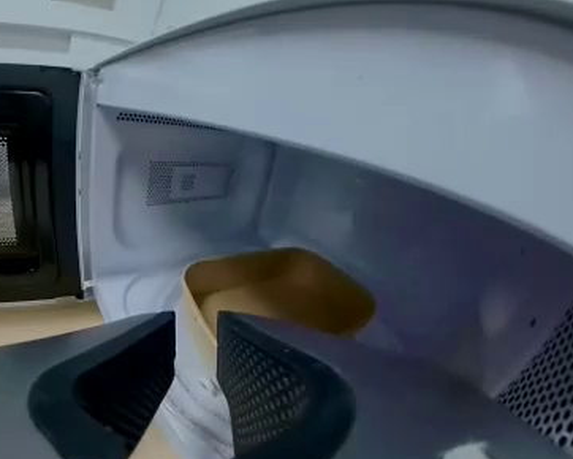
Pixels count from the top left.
Operator: Estimate the true distance between the spot at 18,94 and the spot at 124,211. Report lengths in inches. Format: JSON
Robot: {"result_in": 5.8}
Operator: From the camera, how far is the spot at 103,360 (inches)? Format: JSON
Robot: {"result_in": 2.3}
Operator: dist the spot at 35,56 to the spot at 34,60 (inches)? Format: JSON
Robot: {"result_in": 1.4}
Operator: Verify: the spot at 284,182 has smaller depth from the camera than the spot at 35,56. Format: JSON
Robot: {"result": true}
Operator: Now find how far the spot at 284,182 is from the spot at 103,360. Report lengths in inches. Format: JSON
Robot: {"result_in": 12.8}
Operator: which is deeper the spot at 124,211 or the spot at 94,102
Format: JSON
Robot: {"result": "spot at 124,211"}
